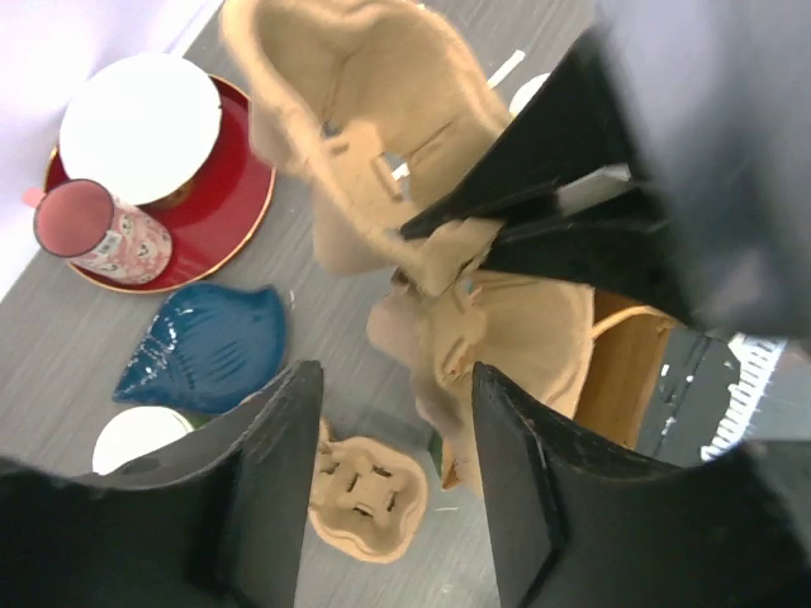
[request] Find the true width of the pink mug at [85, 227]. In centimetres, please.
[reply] 8.1 centimetres
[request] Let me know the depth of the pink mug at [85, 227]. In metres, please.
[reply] 0.502 metres
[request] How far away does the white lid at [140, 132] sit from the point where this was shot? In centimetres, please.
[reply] 62.2 centimetres
